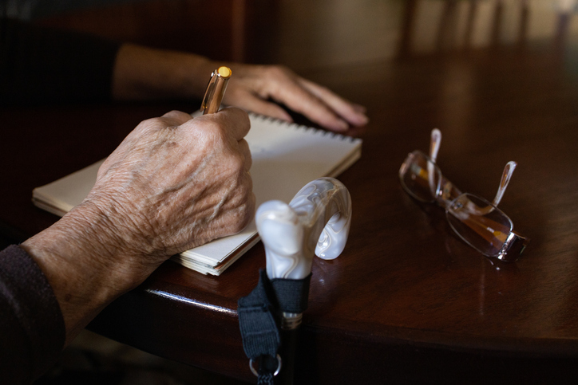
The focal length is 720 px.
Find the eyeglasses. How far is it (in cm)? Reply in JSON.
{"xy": [463, 205], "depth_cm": 52.8}
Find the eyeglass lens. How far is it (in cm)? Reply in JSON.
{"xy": [479, 223], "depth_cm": 51.1}
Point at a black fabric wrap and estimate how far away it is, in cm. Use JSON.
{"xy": [269, 312], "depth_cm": 40.5}
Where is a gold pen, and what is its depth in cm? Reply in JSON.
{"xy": [215, 90], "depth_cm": 49.1}
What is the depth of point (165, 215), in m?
0.467
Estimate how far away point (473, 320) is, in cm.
44.1
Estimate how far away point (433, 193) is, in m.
0.560
